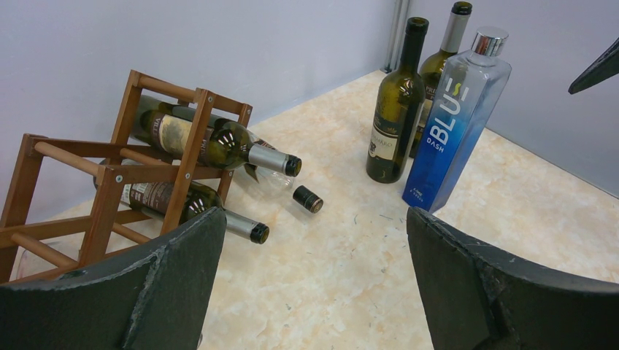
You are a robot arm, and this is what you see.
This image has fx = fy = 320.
Would the gripper still be short of the dark wooden wine rack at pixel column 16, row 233 after advancing 8.7 in in the direction it points? True or false?
False.
Estimate how much forward motion is left before the fingertips come level with the black cap at pixel column 304, row 196.
9.2 in.
How far is the green wine bottle at pixel column 228, row 149 displaced sideways from the gripper fingers?
Left: 4.7 in.
What's the depth to the green wine bottle at pixel column 228, row 149?
17.3 in.
